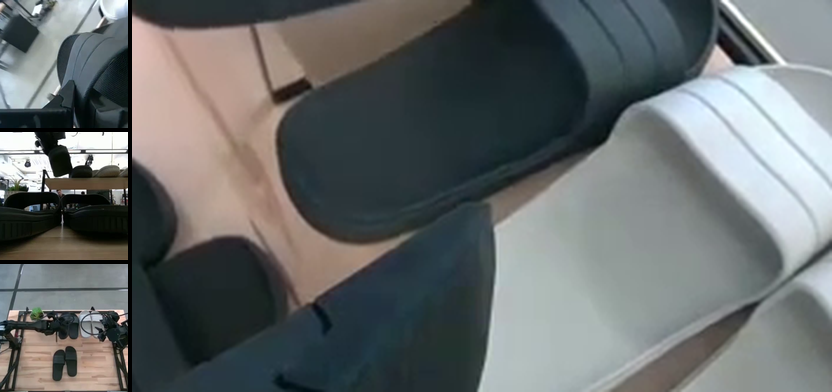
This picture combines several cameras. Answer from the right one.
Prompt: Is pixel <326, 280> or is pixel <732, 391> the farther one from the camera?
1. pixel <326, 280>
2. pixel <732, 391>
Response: 1

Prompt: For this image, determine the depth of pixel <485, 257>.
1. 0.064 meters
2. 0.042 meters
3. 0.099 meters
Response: 3

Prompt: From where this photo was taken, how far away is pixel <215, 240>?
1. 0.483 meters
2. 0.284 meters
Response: 1

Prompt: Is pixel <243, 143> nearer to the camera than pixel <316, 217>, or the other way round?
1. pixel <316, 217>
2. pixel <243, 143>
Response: 1

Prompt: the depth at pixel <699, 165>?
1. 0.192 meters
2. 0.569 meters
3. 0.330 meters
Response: 3

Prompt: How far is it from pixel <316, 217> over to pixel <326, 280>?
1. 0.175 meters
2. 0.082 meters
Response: 1

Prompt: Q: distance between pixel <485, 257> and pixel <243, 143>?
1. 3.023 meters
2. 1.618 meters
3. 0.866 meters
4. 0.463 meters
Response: 4

